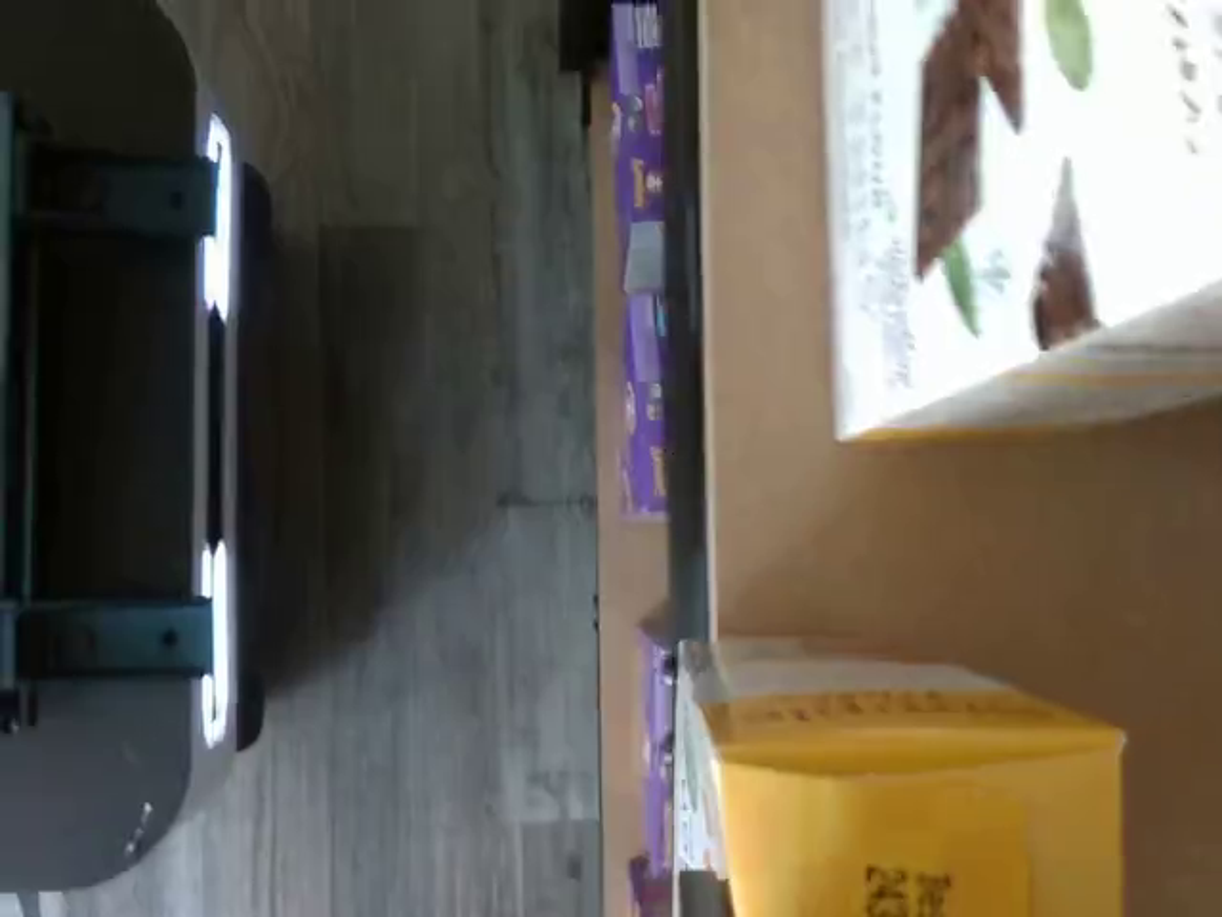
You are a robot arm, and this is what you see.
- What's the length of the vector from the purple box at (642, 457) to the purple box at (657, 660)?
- 12.7 cm.
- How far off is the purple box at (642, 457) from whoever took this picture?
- 72.7 cm.
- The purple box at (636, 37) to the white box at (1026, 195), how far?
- 62.7 cm.
